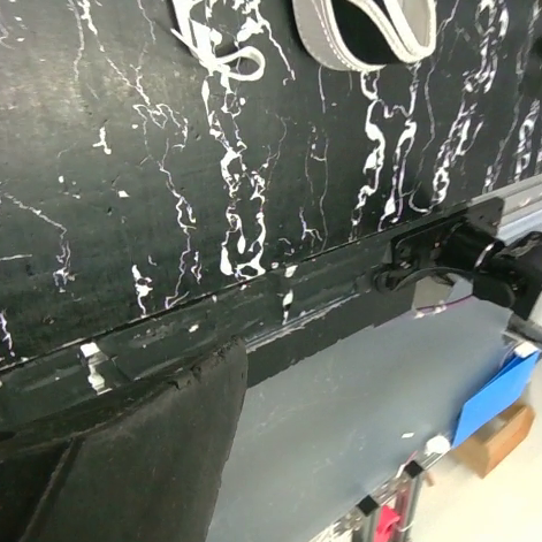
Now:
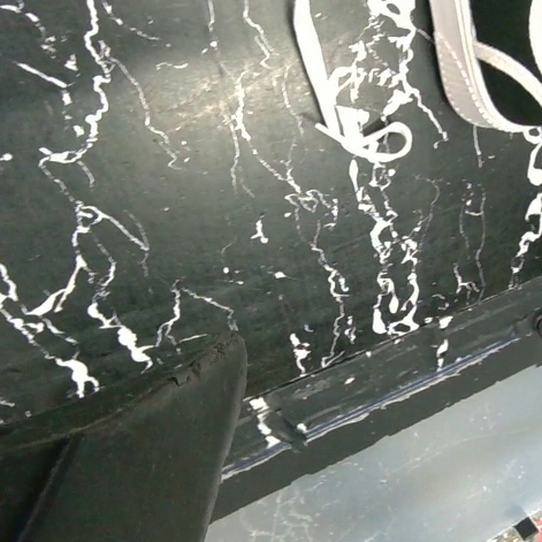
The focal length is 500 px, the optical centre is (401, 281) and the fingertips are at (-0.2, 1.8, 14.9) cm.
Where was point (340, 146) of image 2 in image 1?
[193, 58]
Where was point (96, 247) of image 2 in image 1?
out of view
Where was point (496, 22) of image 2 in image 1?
out of view
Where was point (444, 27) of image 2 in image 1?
out of view
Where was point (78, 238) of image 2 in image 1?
out of view
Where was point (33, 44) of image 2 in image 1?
out of view
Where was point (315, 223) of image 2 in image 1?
[164, 142]
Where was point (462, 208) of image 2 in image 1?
[307, 151]
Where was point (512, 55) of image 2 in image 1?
out of view
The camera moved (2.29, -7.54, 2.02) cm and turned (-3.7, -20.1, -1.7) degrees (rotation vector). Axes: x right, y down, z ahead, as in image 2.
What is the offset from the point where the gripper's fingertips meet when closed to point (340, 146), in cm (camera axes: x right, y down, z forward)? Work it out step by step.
In image 1: (193, 58)
Lens distortion: small
Corrected for the turn = (193, 58) rotated by (3.7, 20.1, 1.7) degrees = (383, 33)
Parallax in y = 33 − 146 = -113 px
Pixels from centre = 33 − 281 = -248 px
Depth = (focal length × move down − pixels from centre × move ahead) ÷ parallax = (500 × (-7.54) − (-248) × 2.02) ÷ (-113) = (-3770 − (-500.96)) ÷ (-113) = -3269.04 ÷ (-113) = 28.9 cm
Right of the camera = (x − centre x) × depth ÷ focal length = (340 − 401) × 28.9 ÷ 500 = -3.5 cm
Down from the camera = (y − centre y) × depth ÷ focal length = (146 − 281) × 28.9 ÷ 500 = -7.8 cm
From the fingertips = (right, down, depth) − fingertips = (-3.5, -7.8, 28.9) − (-0.2, 1.8, 14.9) = (-3.3, -9.6, 14.0) cm
Between the fingers? no
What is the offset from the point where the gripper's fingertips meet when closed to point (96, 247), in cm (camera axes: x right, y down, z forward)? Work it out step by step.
In image 1: out of view, so can't triangulate
Estimated depth ≈ 26.1 cm
Right of the camera ≈ -16.2 cm
Down from the camera ≈ -1.8 cm
From the fingertips = (right, down, depth) − fingertips = (-16.2, -1.8, 26.1) − (-0.2, 1.8, 14.9) = (-16.0, -3.6, 11.2) cm
Between the fingers? no
